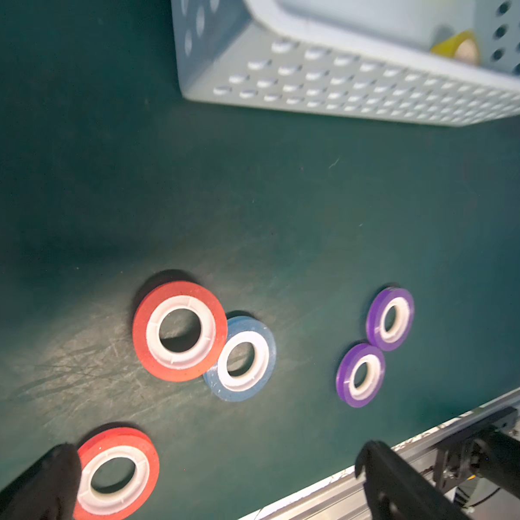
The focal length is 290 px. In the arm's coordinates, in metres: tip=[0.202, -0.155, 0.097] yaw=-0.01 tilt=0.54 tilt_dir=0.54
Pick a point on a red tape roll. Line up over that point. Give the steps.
Red tape roll: at (168, 365)
Where the gripper would land: (159, 345)
Gap right in the image: about 0.003 m
Gap up in the image: about -0.012 m
Image right, in the arm's axes = (cos(yaw), sin(yaw)) = (cos(-0.01), sin(-0.01)) = (1.000, -0.010)
Image up, in the arm's axes = (-sin(yaw), cos(yaw)) = (0.010, 1.000)
Move = gap right * image right + gap up * image up = 0.003 * (1.000, -0.010) + (-0.012) * (0.010, 1.000) = (0.003, -0.012) m
Target = tip + move = (0.202, -0.155) + (0.003, -0.012) = (0.205, -0.167) m
Distance to move = sqrt(0.003^2 + (-0.012)^2) = 0.012 m
Lined up before the move (within 0.02 m)? 0.012 < 0.02, so yes
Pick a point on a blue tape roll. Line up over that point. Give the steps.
Blue tape roll: at (232, 388)
Where the gripper would land: (159, 345)
Gap right in the image: about 0.047 m
Gap up in the image: about -0.040 m
Image right, in the arm's axes = (cos(yaw), sin(yaw)) = (cos(-0.01), sin(-0.01)) = (1.000, -0.010)
Image up, in the arm's axes = (-sin(yaw), cos(yaw)) = (0.010, 1.000)
Move = gap right * image right + gap up * image up = 0.047 * (1.000, -0.010) + (-0.040) * (0.010, 1.000) = (0.047, -0.040) m
Target = tip + move = (0.202, -0.155) + (0.047, -0.040) = (0.249, -0.195) m
Distance to move = sqrt(0.047^2 + (-0.040)^2) = 0.062 m
Lined up before the move (within 0.02 m)? 0.062 >= 0.02, so no
